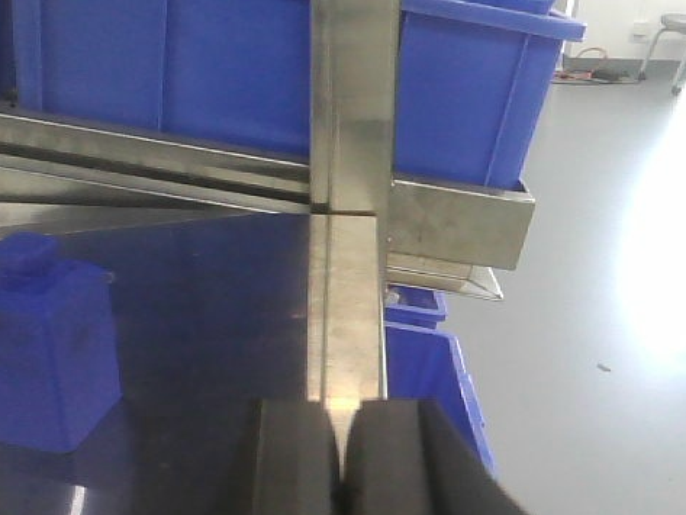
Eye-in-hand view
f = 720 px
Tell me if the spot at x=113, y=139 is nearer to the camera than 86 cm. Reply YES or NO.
YES.
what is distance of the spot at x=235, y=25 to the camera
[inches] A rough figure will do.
Estimated at 23 in.
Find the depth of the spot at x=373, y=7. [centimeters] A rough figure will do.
I'd estimate 50 cm.
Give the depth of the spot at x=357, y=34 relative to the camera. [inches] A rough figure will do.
I'd estimate 20 in.
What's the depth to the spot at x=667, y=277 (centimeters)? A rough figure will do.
Close to 190 cm.
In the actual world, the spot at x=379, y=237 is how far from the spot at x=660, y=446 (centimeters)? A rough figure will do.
I get 101 cm.
